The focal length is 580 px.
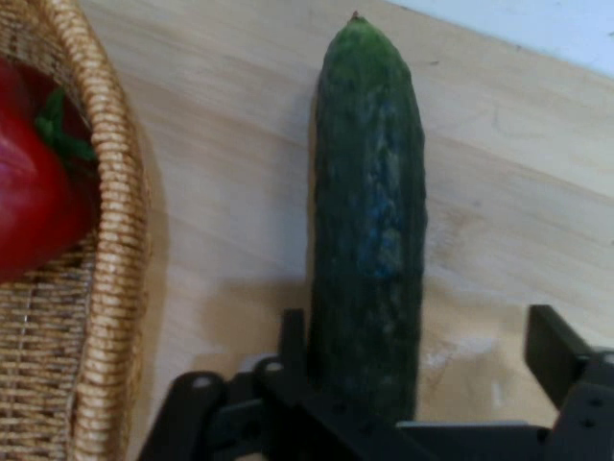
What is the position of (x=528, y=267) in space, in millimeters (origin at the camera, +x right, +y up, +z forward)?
(82, -14, 218)

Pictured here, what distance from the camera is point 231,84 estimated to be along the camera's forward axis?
24.9cm

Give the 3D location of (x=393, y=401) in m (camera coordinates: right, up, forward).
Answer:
(0.025, -0.051, 0.172)

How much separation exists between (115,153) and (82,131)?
5.2cm

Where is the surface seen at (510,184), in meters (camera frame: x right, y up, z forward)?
(0.079, 0.017, 0.226)

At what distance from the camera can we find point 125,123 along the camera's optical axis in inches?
6.66

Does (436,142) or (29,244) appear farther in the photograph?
(436,142)

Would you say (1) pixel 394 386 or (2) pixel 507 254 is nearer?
(1) pixel 394 386

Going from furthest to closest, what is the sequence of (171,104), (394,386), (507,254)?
1. (171,104)
2. (507,254)
3. (394,386)

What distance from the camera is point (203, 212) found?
0.779 feet

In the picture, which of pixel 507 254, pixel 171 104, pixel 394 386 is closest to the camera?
pixel 394 386

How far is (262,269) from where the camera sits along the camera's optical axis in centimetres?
23.0

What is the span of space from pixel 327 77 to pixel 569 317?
0.403ft

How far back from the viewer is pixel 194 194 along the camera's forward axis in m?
0.239

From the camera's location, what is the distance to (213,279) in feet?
0.757

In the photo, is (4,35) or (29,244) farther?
(4,35)

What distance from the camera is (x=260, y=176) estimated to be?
238 mm

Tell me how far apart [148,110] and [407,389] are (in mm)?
159

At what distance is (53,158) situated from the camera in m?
0.186

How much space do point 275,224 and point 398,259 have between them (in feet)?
0.224

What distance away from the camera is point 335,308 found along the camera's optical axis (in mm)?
180

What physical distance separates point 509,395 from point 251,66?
0.166 m

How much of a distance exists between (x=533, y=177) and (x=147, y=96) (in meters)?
0.163
